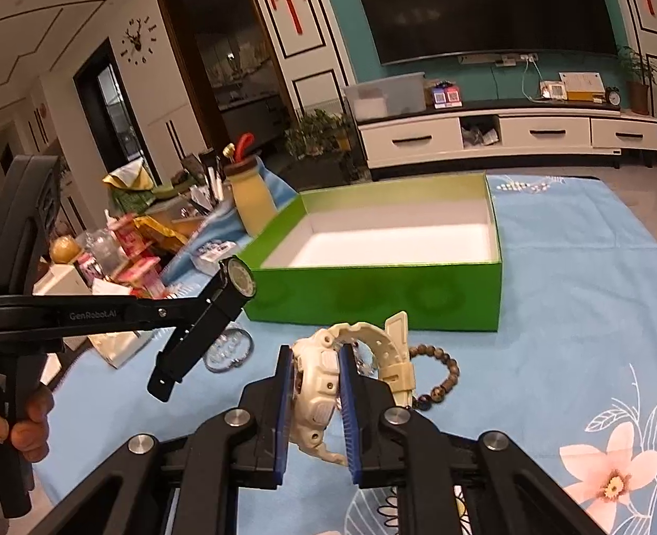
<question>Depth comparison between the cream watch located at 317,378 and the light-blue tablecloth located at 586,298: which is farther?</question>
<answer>That would be the light-blue tablecloth.</answer>
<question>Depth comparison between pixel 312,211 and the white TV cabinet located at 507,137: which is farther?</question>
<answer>That would be the white TV cabinet located at 507,137.</answer>
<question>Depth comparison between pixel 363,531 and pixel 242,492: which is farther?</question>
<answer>That would be pixel 242,492.</answer>
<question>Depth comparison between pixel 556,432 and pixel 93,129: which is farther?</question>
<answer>That would be pixel 93,129.</answer>
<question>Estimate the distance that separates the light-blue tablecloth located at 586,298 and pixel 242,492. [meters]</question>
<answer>They're about 0.351 m apart.</answer>
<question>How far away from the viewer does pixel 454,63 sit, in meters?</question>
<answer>The depth is 1.670 m.</answer>
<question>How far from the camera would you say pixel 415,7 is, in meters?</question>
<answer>Pixel 415,7 sits about 1.481 m away.</answer>
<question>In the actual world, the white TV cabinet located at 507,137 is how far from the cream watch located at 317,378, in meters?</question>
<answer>Somewhere around 1.951 m.</answer>
